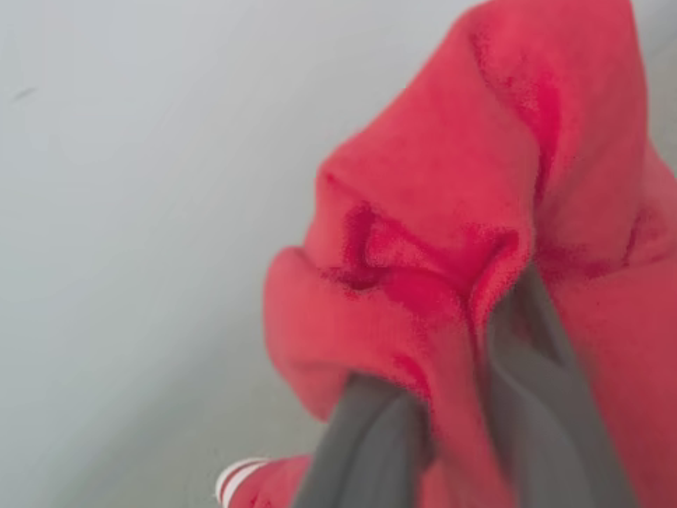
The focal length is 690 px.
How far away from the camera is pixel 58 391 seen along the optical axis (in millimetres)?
581

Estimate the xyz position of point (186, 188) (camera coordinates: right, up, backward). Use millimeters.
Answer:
(-99, 45, -491)

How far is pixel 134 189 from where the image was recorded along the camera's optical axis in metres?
0.481

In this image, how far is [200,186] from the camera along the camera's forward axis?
1.618ft

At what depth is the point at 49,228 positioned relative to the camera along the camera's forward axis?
48.4 centimetres

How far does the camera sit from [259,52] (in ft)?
1.442

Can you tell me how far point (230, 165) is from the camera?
48.9cm

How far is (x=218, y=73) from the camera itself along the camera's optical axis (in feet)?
1.451

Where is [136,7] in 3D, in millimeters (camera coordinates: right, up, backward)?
(-110, 137, -404)

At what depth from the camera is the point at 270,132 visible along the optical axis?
47.9 cm

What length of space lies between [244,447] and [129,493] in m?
0.079

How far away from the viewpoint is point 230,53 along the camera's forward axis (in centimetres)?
43.4

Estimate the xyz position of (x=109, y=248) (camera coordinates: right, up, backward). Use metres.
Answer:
(-0.150, 0.005, -0.506)
